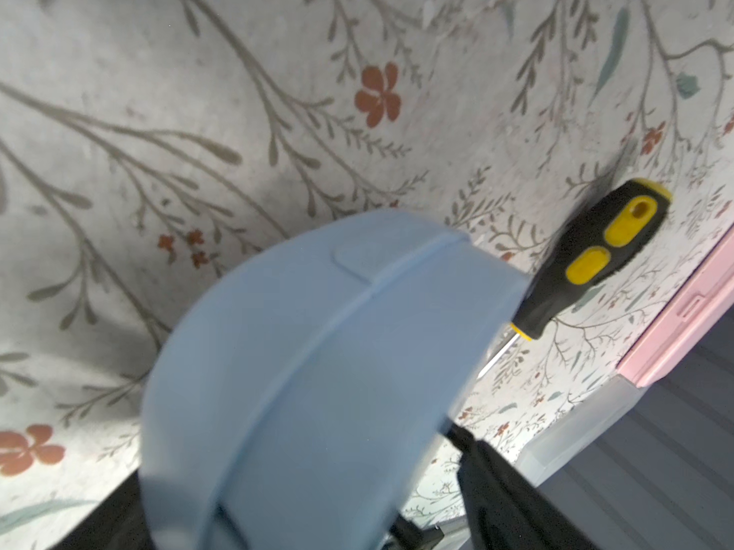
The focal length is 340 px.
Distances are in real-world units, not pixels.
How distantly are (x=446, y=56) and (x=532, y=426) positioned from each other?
382 mm

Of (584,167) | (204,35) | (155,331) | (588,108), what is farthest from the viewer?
(584,167)

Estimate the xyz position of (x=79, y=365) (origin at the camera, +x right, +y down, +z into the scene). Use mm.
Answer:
(-70, 21, 75)

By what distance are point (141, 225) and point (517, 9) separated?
0.107m

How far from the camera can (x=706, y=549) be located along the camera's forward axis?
445 mm

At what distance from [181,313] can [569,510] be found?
2.064 ft

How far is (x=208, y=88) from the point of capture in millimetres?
61

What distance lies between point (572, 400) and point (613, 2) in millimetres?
397

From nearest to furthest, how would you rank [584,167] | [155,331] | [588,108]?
[155,331] < [588,108] < [584,167]

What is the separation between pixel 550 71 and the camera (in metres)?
0.112

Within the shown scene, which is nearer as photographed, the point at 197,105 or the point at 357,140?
the point at 197,105

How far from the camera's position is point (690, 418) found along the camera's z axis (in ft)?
1.578

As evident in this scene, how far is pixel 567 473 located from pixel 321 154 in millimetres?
620

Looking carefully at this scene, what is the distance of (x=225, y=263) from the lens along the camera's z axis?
8.3cm

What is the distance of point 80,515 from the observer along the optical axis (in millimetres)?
99

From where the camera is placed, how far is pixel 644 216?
153mm

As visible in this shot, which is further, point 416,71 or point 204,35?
point 416,71

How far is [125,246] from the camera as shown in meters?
0.067

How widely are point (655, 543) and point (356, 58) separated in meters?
0.636

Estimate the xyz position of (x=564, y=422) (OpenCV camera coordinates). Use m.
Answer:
(0.228, 0.162, 0.431)

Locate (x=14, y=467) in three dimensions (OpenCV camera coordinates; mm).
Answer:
(-92, 47, 79)

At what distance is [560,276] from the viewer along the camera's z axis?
169mm

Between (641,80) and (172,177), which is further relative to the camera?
(641,80)
